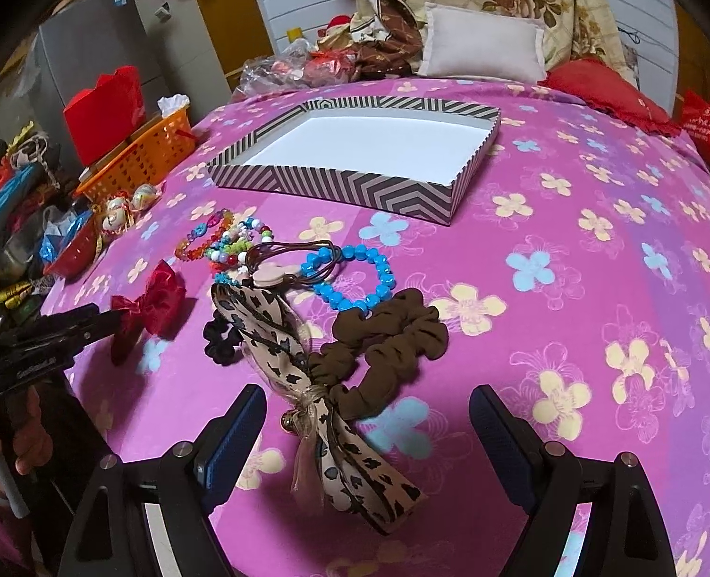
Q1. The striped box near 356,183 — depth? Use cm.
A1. 22.9 centimeters

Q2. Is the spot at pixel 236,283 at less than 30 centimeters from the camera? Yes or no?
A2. Yes

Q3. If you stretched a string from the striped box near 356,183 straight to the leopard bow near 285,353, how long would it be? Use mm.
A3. 153 millimeters

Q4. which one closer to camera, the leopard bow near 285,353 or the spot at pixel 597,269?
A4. The leopard bow near 285,353

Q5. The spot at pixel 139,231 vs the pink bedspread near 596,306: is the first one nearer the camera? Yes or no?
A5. No

